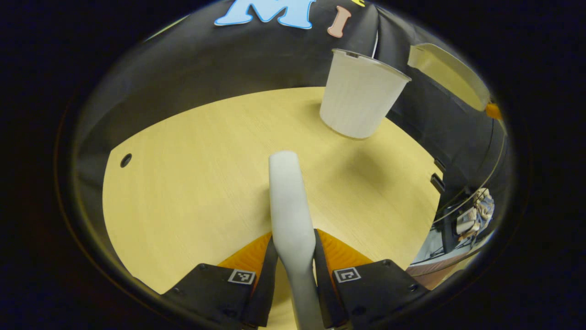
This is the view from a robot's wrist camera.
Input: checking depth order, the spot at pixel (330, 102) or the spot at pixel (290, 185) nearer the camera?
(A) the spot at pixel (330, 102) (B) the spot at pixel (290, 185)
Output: B
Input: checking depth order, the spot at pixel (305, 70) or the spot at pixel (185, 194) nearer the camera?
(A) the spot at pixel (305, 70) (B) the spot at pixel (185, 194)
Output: B
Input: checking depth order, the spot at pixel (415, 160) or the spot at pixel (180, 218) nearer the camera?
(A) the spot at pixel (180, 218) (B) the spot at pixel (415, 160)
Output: A
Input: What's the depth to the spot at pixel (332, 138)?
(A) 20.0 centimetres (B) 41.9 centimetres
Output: B
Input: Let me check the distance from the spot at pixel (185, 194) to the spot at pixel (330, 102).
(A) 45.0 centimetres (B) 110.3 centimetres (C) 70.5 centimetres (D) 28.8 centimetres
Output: A
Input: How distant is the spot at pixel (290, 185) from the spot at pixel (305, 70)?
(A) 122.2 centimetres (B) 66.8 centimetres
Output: B
